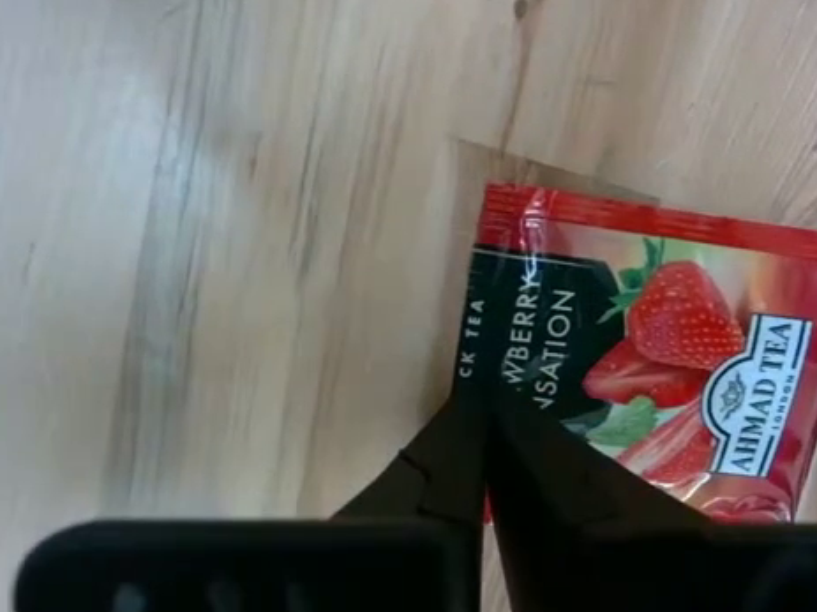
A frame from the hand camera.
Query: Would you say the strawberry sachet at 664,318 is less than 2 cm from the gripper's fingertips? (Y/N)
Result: N.
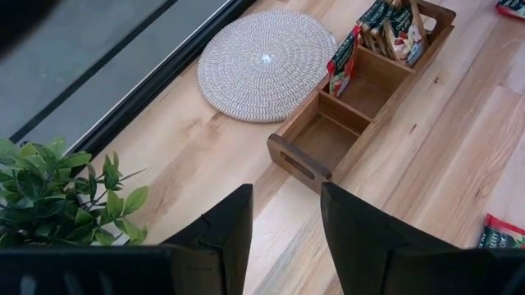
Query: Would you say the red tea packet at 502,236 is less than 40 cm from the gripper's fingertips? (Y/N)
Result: Y.
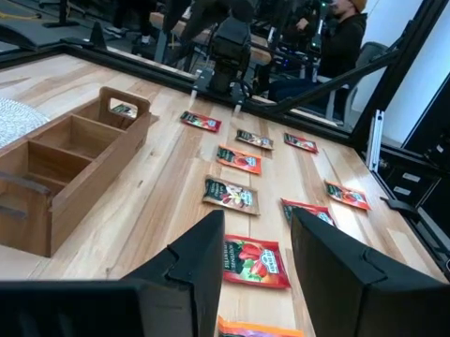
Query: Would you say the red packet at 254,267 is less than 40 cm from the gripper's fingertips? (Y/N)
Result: Y.
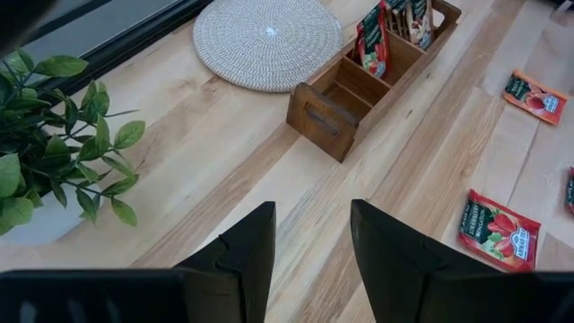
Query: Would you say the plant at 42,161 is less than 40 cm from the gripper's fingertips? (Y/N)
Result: Y.
